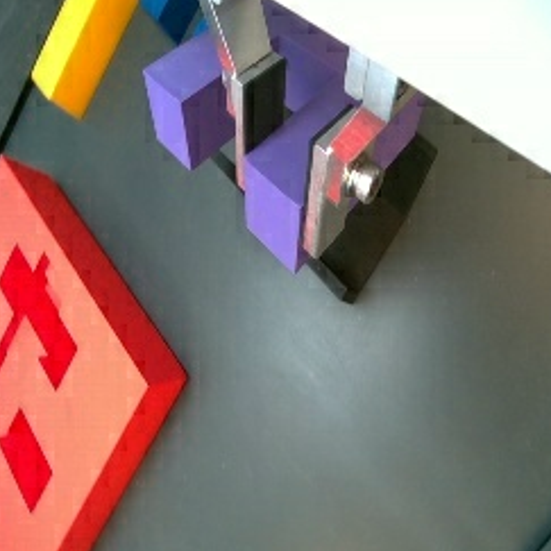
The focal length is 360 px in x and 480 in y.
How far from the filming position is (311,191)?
4.96 inches

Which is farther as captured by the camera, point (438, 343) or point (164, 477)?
point (164, 477)

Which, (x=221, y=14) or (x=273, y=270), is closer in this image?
(x=221, y=14)

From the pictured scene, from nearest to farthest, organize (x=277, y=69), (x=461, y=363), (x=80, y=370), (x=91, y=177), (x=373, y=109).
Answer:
(x=373, y=109) < (x=277, y=69) < (x=461, y=363) < (x=80, y=370) < (x=91, y=177)

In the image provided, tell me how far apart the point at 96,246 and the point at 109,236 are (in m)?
0.014

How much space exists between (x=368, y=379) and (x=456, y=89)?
19.7cm

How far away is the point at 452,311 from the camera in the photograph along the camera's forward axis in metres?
0.231

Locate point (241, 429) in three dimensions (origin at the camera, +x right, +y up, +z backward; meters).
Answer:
(-0.026, -0.089, -0.273)

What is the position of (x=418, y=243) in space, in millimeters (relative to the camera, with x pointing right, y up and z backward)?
(96, 16, -242)

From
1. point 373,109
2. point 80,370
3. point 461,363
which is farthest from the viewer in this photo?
point 80,370

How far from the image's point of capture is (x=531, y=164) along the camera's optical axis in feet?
0.732

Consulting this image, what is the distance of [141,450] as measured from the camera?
288mm

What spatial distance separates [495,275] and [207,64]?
0.643ft

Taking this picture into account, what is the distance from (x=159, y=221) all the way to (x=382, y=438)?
22.4 centimetres

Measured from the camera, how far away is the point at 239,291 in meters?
0.283

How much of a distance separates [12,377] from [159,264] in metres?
0.148

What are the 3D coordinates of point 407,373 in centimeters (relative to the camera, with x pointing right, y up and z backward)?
(8.7, -4.8, -23.7)

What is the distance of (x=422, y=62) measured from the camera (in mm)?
69

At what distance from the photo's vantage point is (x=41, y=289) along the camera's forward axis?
342 millimetres

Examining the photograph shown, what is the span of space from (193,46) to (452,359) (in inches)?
8.22

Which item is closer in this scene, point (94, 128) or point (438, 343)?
point (438, 343)

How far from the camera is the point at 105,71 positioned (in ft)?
1.159

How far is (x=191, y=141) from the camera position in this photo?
0.591 feet
